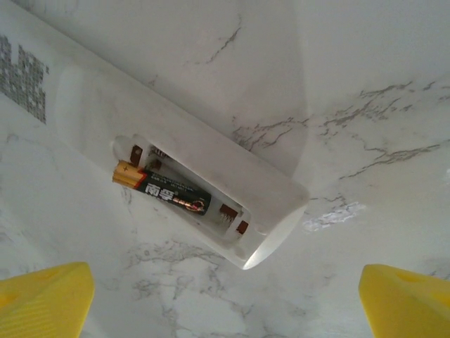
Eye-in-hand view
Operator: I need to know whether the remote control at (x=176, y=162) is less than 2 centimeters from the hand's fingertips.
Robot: No.
